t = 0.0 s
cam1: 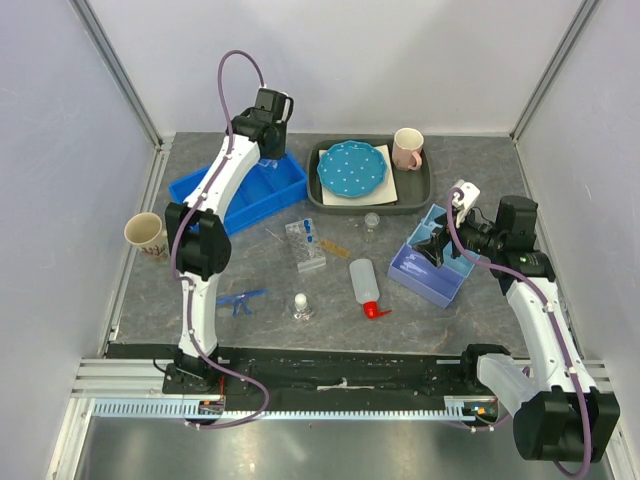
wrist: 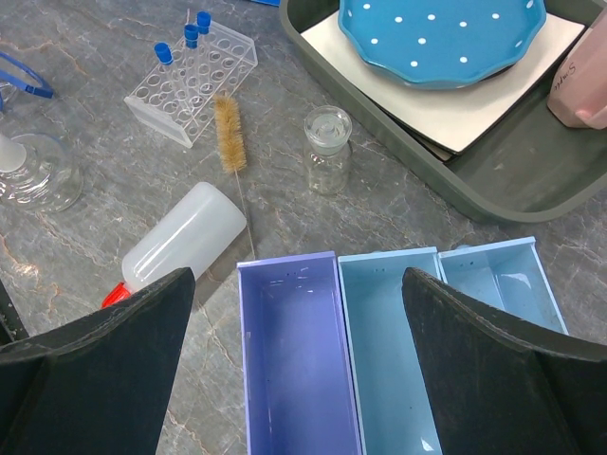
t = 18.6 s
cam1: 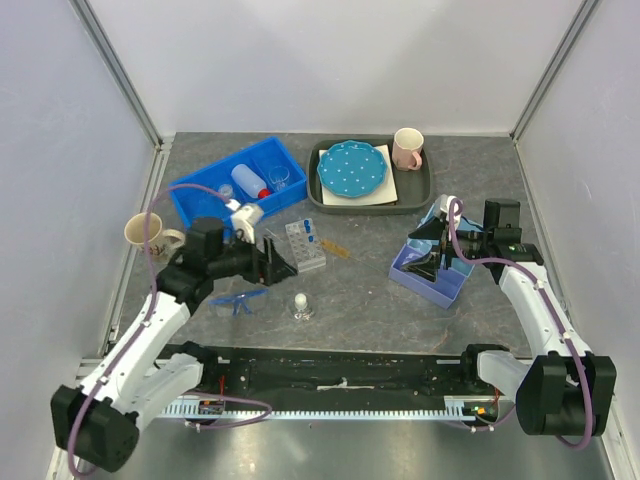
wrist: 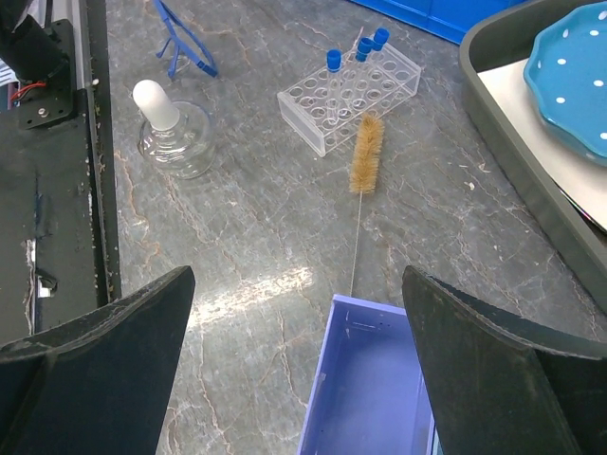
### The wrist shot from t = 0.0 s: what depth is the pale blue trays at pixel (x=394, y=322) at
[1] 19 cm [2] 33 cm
[2] 33 cm

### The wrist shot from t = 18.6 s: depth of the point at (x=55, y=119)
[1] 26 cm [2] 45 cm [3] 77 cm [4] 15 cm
[2] 45 cm

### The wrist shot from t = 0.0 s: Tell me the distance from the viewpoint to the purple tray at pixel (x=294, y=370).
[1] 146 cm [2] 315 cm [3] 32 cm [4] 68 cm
[3] 32 cm

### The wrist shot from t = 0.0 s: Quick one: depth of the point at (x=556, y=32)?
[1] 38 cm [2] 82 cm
[1] 38 cm

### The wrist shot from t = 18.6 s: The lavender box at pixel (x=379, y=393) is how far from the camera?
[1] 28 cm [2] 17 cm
[1] 28 cm

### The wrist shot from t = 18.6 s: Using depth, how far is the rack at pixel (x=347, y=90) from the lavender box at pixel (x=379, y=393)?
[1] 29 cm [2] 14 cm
[1] 29 cm

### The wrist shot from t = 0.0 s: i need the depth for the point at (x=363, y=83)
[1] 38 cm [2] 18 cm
[1] 38 cm

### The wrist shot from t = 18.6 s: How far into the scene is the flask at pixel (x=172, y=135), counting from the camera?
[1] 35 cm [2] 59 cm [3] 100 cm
[1] 35 cm

